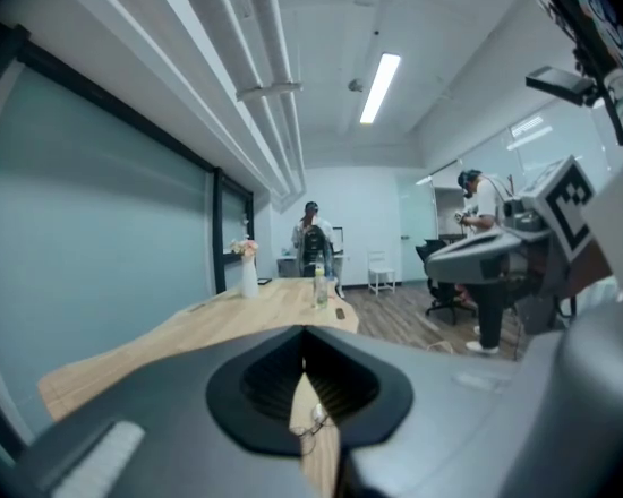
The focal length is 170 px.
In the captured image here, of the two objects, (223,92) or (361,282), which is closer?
(223,92)

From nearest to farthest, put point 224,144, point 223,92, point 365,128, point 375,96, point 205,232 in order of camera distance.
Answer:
point 223,92
point 224,144
point 205,232
point 375,96
point 365,128

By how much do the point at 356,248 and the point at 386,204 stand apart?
1.192 m

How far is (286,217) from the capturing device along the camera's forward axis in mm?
3507

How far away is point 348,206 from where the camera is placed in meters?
3.509

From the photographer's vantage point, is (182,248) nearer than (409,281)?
Yes

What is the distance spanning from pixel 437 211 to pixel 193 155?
4.599 meters

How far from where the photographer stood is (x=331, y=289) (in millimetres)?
1078

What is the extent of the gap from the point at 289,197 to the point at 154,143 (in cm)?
284.9

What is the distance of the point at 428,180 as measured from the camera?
137.86 inches

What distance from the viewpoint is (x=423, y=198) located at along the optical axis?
351.7cm

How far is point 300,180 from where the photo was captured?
2.708 meters

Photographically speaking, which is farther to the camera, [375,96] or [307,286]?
[375,96]

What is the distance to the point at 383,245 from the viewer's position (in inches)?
139.73

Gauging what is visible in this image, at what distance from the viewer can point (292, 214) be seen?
350.4 cm

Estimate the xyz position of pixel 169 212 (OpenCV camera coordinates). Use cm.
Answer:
(-97.3, -25.0, 94.2)

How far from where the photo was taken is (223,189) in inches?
66.64

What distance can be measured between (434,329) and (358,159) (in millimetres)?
3474

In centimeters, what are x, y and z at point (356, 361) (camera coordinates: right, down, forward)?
(1.9, 4.7, 6.3)

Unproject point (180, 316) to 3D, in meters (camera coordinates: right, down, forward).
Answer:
(-0.574, 0.305, 0.612)

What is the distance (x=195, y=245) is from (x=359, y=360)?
152.8 cm

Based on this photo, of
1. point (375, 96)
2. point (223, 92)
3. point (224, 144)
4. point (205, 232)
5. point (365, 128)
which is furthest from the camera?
point (365, 128)

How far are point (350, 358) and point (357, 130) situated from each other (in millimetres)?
4497
